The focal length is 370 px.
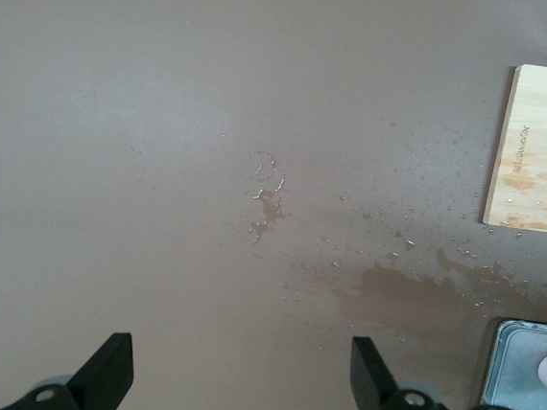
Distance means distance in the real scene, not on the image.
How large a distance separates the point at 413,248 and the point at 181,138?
1.320 feet

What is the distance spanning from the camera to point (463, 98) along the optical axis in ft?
1.86

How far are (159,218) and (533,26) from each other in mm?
630

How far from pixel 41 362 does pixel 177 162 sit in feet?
1.36

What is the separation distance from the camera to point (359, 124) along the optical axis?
572 mm

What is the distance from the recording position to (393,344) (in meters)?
0.61

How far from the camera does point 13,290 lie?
23.51 inches

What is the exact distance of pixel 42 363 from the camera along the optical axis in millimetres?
611

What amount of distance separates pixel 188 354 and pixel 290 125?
1.351ft

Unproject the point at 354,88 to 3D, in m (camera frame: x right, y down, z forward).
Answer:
(0.122, -0.175, 0.566)

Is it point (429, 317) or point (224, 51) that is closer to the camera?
point (224, 51)

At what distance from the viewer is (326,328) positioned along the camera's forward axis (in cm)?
60.8

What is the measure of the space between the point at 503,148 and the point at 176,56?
0.51 meters

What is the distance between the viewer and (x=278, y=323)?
607mm

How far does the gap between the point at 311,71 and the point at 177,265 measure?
0.37 meters

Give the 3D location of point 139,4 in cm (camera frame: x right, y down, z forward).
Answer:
(-19.8, -29.7, 55.1)

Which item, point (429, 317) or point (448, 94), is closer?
point (448, 94)

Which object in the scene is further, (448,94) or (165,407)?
(165,407)

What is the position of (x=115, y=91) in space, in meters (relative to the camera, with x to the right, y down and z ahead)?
(-0.240, -0.173, 0.564)

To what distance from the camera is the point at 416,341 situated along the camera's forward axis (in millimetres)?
610

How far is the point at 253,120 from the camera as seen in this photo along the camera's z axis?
571 mm
